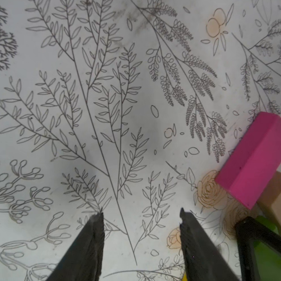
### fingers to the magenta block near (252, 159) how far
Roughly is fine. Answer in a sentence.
The gap is 9 centimetres.

